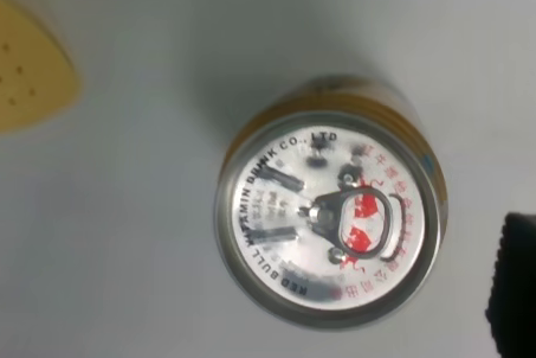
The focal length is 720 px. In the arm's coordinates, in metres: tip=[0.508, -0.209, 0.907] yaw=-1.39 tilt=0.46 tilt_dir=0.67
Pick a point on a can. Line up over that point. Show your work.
Can: at (331, 199)
Going straight down, the gripper lands at: (290, 203)
Error right in the picture ≈ 0.010 m
Error up in the picture ≈ 0.001 m
Picture right, in the arm's axes = (cos(yaw), sin(yaw)) = (cos(-1.39), sin(-1.39)) = (0.180, -0.984)
Picture up, in the arm's axes = (-sin(yaw), cos(yaw)) = (0.984, 0.180)
Move = error right × picture right + error up × picture up = 0.010 × (0.180, -0.984) + 0.001 × (0.984, 0.180) = (0.003, -0.010) m
Goal = tip + move = (0.508, -0.209) + (0.003, -0.010) = (0.511, -0.219) m
Distance to move = √(0.003² + (-0.010)²) = 0.010 m
Lined up to begin with (within 0.02 m)? 0.010 < 0.02, so yes
